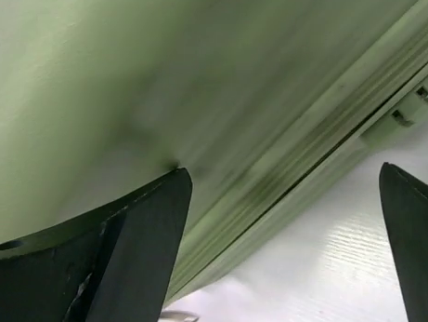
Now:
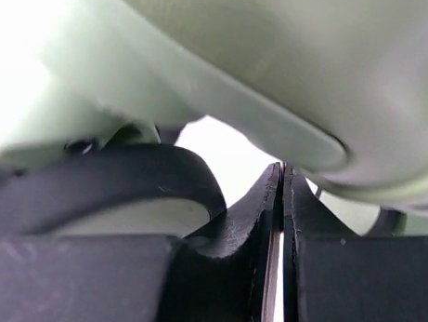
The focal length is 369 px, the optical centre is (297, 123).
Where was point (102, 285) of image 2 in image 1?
on the gripper
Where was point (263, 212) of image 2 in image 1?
on the gripper
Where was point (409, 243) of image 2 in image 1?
on the gripper
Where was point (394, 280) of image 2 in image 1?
on the gripper
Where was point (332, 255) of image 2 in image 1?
on the gripper
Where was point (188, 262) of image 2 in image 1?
on the gripper
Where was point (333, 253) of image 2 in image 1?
on the gripper
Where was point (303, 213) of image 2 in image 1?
on the gripper
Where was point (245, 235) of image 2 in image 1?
on the gripper
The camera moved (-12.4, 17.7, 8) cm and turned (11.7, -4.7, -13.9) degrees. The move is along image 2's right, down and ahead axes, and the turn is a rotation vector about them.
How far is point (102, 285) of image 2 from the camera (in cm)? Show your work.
Same point in image 1: it moves with the camera, so can't triangulate
Estimated depth ~ 3.2 cm
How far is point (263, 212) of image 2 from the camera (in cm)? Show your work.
Same point in image 1: it moves with the camera, so can't triangulate
Estimated depth ~ 9.8 cm
